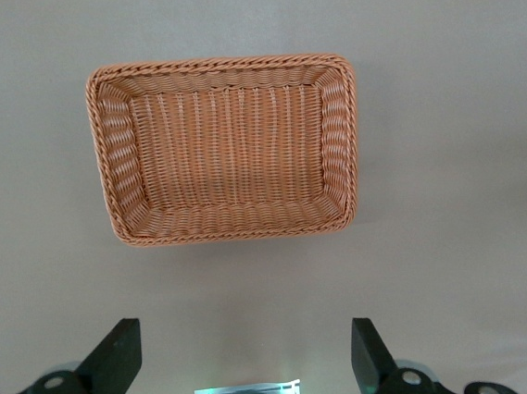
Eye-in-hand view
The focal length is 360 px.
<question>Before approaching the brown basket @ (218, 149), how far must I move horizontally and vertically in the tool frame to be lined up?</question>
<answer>67 mm left, 91 mm up</answer>
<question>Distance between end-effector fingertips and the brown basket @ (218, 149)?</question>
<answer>about 394 mm</answer>
